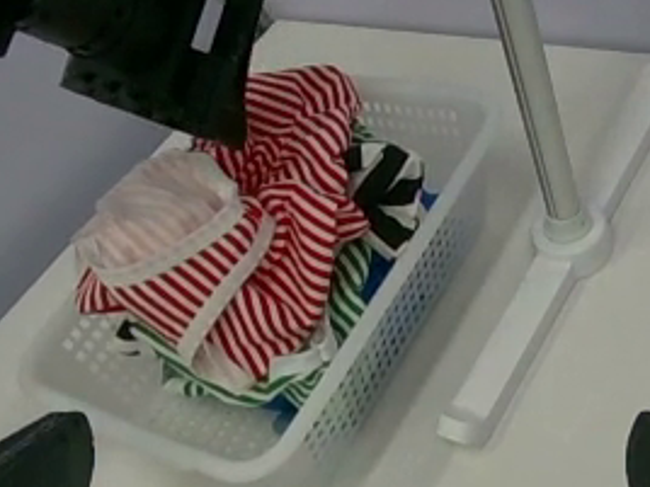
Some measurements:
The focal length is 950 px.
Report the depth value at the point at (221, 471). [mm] approx. 566 mm
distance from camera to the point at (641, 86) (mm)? approx. 777 mm
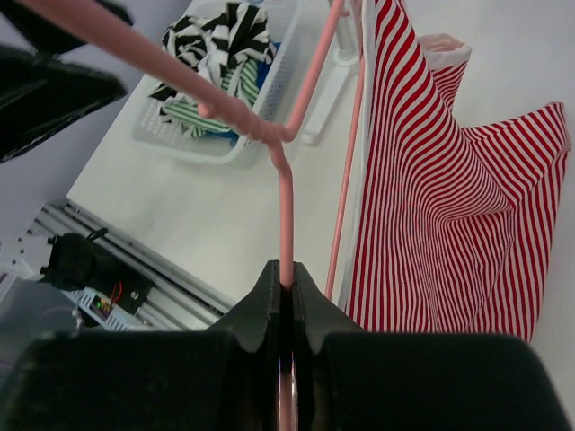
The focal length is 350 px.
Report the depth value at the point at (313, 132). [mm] approx. 609 mm
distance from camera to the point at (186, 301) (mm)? approx. 608 mm
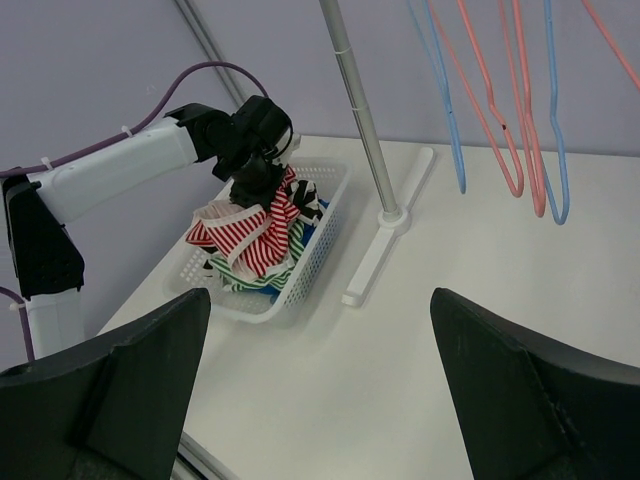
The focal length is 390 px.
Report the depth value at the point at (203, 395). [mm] approx. 643 mm
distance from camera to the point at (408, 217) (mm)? approx. 697 mm
